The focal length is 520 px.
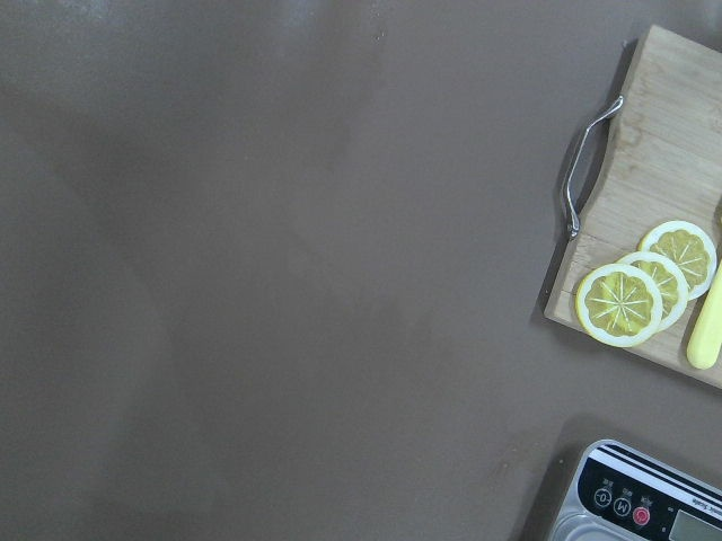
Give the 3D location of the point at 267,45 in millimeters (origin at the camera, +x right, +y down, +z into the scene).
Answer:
(-70, -172, 395)

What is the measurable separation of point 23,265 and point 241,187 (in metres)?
0.161

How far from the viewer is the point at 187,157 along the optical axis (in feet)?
1.251

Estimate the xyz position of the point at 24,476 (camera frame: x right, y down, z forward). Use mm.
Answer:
(-226, 136, 350)

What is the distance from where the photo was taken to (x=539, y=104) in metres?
0.402

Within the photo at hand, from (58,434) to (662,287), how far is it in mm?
430

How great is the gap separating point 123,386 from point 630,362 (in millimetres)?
361

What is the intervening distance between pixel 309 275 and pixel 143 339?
0.123 metres

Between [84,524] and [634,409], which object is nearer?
[84,524]

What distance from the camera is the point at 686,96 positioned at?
39.8 centimetres

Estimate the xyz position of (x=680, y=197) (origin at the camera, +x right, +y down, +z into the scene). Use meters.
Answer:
(0.237, -0.056, 0.388)

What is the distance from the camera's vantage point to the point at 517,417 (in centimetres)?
37.4

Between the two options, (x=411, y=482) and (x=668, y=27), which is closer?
(x=411, y=482)

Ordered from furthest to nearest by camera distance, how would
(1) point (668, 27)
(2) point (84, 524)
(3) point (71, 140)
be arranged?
(1) point (668, 27), (3) point (71, 140), (2) point (84, 524)

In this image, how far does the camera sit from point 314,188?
38.4 centimetres

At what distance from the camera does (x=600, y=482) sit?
1.154ft

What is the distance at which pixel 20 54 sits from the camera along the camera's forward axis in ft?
1.258

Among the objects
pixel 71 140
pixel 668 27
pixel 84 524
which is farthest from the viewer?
pixel 668 27

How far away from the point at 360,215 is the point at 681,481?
288 millimetres

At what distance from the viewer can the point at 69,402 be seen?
357mm

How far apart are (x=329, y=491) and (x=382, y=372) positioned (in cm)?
8.9

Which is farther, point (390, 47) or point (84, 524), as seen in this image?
point (390, 47)

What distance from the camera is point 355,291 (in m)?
0.377
